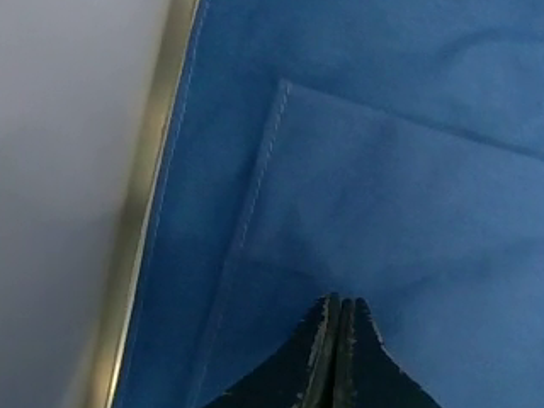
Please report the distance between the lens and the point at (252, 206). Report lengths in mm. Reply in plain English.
Looks like 155 mm.
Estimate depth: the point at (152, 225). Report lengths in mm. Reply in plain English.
Its depth is about 159 mm.
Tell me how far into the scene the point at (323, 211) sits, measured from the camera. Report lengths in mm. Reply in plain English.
The depth is 153 mm.
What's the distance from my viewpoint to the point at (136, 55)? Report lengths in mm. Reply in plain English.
Somewhere near 161 mm.
